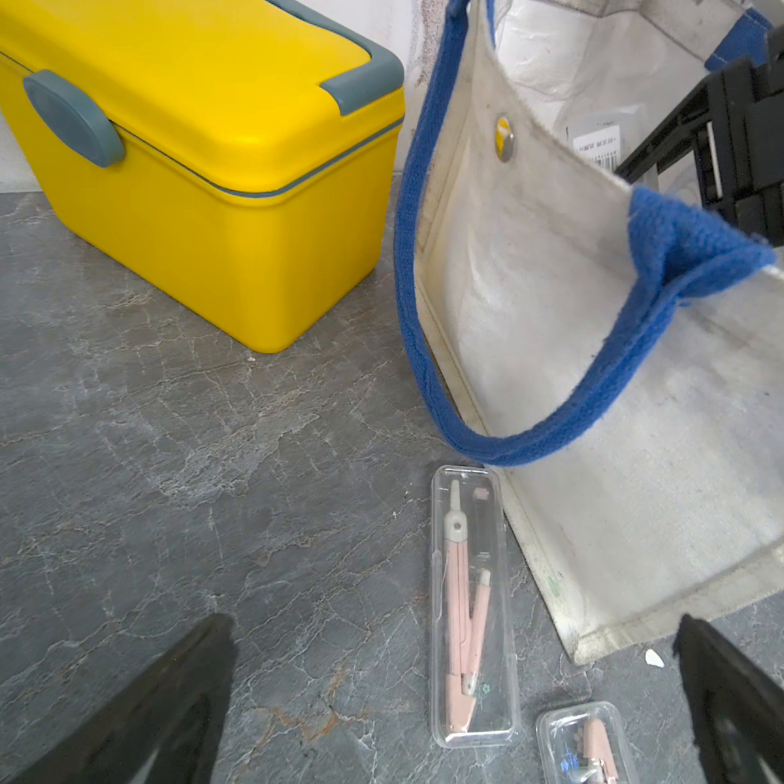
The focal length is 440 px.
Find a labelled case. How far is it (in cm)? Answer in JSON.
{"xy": [473, 679], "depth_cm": 23.0}
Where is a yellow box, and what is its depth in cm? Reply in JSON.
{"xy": [225, 112], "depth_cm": 19.8}
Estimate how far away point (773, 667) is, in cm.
28.5
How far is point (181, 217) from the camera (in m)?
0.241
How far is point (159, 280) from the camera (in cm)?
30.3
